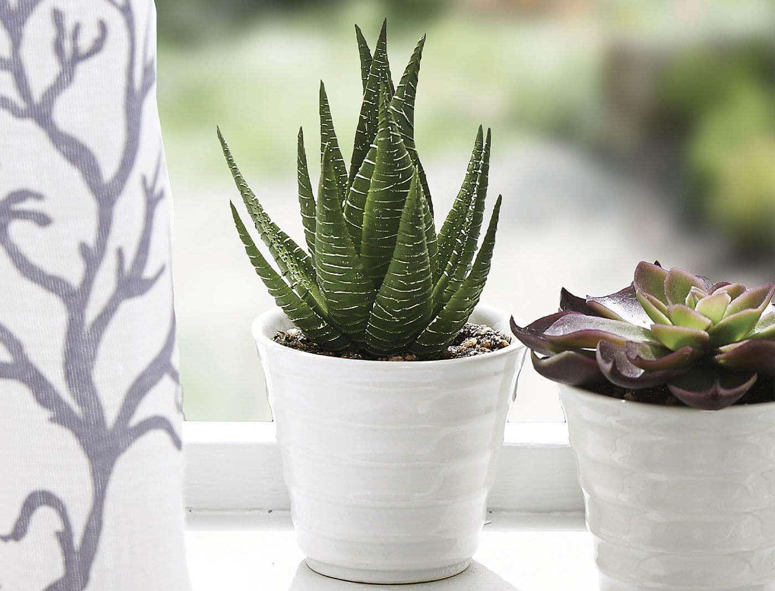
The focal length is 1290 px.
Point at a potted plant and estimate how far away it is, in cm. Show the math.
Location: (385, 347)
Endpoints: (358, 29), (397, 579)
Apparent span = sqrt((397 - 358)**2 + (579 - 29)**2) = 551 px
True span ~ 18.0 cm
Distance = focal length * true span / apparent span = 1290 * 18.0 / 551 = 42.1 cm
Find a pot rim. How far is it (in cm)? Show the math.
Location: (278, 315)
Endpoints: (253, 336), (525, 348)
Apparent span = sqrt((525 - 253)**2 + (348 - 336)**2) = 272 px
True span ~ 9.4 cm
Distance = focal length * true span / apparent span = 1290 * 9.4 / 272 = 44.6 cm
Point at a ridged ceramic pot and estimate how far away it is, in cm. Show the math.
Location: (388, 455)
Endpoints: (279, 310), (435, 577)
Apparent span = sqrt((435 - 279)**2 + (577 - 310)**2) = 309 px
True span ~ 10.1 cm
Distance = focal length * true span / apparent span = 1290 * 10.1 / 309 = 42.2 cm
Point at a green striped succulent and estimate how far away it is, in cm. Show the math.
Location: (376, 230)
Endpoints: (378, 354), (383, 23)
Apparent span = sqrt((383 - 378)**2 + (354 - 23)**2) = 331 px
True span ~ 10.8 cm
Distance = focal length * true span / apparent span = 1290 * 10.8 / 331 = 42.1 cm
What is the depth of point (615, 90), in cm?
53.3
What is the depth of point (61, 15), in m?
0.349
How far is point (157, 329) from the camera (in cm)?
36.9
